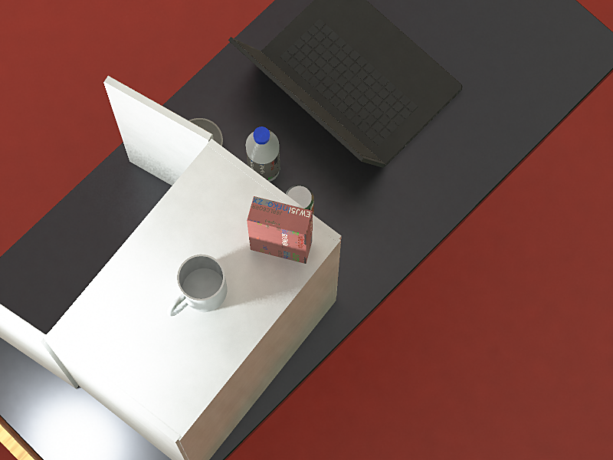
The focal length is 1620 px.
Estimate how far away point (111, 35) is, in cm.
418.5
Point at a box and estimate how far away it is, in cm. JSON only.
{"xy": [280, 229], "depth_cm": 246.0}
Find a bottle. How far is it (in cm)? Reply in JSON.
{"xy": [263, 153], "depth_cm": 295.8}
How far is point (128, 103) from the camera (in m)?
2.74
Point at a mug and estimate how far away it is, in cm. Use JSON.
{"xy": [199, 285], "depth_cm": 260.4}
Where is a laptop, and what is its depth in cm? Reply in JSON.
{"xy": [356, 77], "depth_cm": 314.6}
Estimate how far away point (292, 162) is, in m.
3.11
